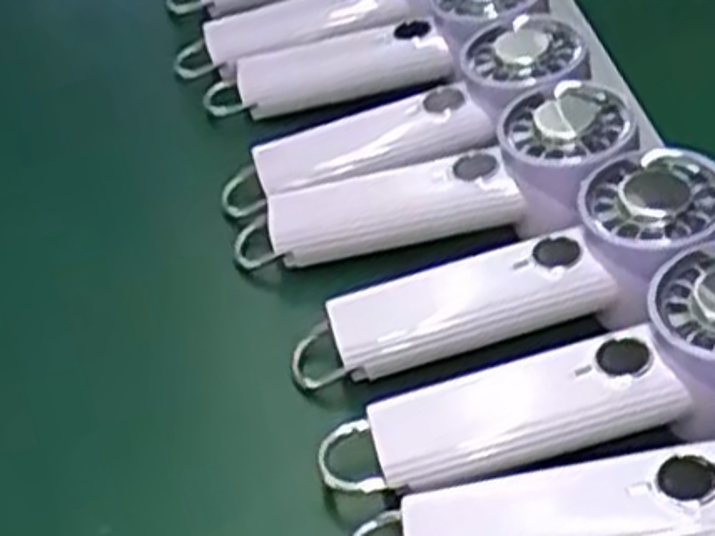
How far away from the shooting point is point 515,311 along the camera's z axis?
19.44 inches

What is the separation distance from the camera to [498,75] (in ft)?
1.916

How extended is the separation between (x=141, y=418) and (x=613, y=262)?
20.7 cm

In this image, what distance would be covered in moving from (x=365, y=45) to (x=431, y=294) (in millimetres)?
223

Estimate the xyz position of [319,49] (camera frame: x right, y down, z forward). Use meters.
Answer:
(-0.022, -0.129, 0.679)

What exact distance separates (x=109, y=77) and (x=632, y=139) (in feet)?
1.872

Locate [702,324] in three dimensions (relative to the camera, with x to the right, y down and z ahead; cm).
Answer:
(13.0, 2.1, 43.2)

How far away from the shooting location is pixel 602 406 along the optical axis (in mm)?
442

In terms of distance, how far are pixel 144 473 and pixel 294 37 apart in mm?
310

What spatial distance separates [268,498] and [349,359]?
0.066 metres

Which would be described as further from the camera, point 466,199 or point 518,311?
point 466,199

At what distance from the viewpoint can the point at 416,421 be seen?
45.3cm

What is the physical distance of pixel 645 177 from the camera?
49.7 cm

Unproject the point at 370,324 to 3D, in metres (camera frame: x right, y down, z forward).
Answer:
(0.005, 0.025, 0.501)

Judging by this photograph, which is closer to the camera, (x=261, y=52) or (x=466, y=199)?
(x=466, y=199)

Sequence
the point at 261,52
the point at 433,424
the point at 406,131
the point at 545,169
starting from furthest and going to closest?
the point at 261,52 → the point at 406,131 → the point at 545,169 → the point at 433,424

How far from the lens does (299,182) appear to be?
0.580 metres

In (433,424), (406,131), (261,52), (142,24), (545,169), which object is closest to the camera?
(433,424)

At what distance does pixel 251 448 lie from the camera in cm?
48.4

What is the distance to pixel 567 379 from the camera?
0.450m

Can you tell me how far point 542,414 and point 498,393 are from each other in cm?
2.0

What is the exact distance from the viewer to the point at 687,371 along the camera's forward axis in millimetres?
435
